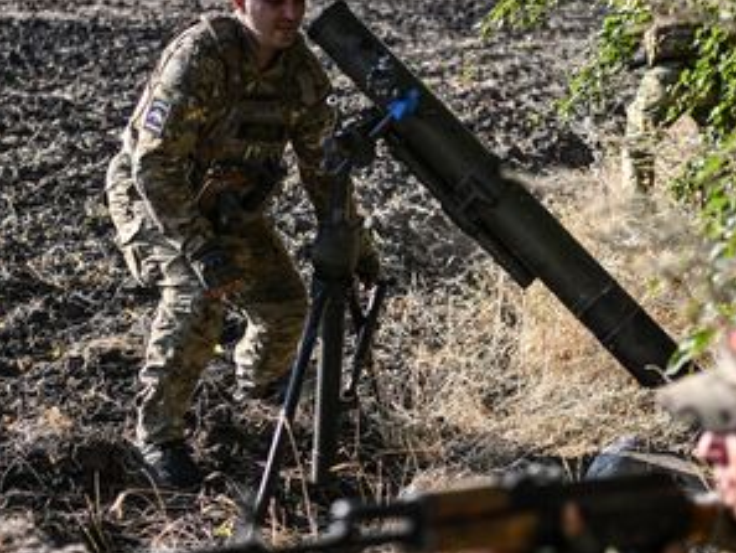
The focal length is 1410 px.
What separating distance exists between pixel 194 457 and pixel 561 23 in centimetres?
1579

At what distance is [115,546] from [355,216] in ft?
4.29

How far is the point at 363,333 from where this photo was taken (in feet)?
16.5

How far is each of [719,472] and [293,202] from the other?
6283 mm

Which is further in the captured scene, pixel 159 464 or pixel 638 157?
pixel 638 157

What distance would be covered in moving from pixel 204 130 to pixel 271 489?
49.5 inches

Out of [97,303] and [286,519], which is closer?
[286,519]

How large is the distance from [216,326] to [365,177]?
165 inches

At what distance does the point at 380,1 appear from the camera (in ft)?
77.0

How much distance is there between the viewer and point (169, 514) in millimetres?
4733

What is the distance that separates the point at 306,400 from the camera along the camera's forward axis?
5611 mm

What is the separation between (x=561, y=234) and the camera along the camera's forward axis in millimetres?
4438

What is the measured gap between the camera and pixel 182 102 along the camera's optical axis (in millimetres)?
4631

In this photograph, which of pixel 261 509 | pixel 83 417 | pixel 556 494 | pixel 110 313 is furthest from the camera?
pixel 110 313

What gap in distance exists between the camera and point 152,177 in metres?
4.62

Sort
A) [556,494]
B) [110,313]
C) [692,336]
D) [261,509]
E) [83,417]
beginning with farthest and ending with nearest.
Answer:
[110,313] > [83,417] > [261,509] > [692,336] > [556,494]

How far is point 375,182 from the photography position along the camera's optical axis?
888cm

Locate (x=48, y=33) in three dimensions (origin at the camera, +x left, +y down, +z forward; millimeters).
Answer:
(3530, -2698, 16114)

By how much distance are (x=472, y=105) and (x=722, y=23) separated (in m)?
9.11

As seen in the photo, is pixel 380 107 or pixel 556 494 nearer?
pixel 556 494

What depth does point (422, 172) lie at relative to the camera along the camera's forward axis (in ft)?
14.6

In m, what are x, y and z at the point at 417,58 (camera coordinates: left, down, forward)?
(-0.54, -2.39, 15.47)

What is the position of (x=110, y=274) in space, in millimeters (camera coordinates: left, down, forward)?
(1253, -12, 7065)
